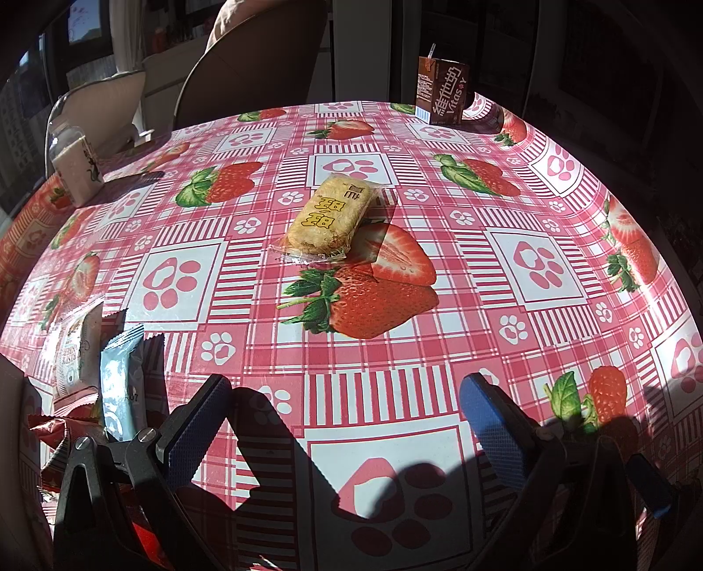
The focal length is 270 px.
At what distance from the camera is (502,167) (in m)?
0.197

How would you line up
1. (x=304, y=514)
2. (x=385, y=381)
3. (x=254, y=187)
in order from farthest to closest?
(x=254, y=187)
(x=385, y=381)
(x=304, y=514)

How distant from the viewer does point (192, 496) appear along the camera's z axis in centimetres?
6.0

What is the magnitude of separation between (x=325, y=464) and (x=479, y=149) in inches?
11.32

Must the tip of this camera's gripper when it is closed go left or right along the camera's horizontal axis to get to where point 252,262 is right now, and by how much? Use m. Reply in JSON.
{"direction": "left", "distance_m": 0.042}

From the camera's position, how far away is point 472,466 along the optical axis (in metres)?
0.068

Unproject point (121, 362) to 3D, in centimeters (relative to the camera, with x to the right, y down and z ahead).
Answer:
(-8.4, 2.4, 7.4)

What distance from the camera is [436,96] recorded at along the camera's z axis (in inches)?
9.08

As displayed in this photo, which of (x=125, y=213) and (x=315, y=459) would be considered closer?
(x=315, y=459)

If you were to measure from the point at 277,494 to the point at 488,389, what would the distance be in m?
0.070

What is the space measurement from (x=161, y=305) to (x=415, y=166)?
0.187m

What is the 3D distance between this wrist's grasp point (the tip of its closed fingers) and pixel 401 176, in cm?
13.0

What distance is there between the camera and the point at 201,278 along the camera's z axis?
0.369 feet

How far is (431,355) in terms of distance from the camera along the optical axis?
92 mm

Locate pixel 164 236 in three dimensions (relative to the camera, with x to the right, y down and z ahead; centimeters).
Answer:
(-10.8, -3.7, 13.3)

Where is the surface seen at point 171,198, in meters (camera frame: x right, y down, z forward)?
(-0.130, -0.075, 0.163)

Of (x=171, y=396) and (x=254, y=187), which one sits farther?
(x=254, y=187)

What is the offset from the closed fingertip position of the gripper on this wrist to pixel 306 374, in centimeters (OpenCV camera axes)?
(-1.3, -1.0, -4.3)

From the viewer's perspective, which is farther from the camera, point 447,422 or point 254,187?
point 254,187

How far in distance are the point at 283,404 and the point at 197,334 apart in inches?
1.79

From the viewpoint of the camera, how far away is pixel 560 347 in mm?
92

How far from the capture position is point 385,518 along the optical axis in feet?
0.198

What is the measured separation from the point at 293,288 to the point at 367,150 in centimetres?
15.3

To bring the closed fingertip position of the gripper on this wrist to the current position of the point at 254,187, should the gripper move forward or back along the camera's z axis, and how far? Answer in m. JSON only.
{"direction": "forward", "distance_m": 0.031}

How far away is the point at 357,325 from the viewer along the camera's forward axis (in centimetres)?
9.9

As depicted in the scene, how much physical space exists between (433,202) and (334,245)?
78 mm

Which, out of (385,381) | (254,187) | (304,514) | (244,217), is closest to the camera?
(304,514)
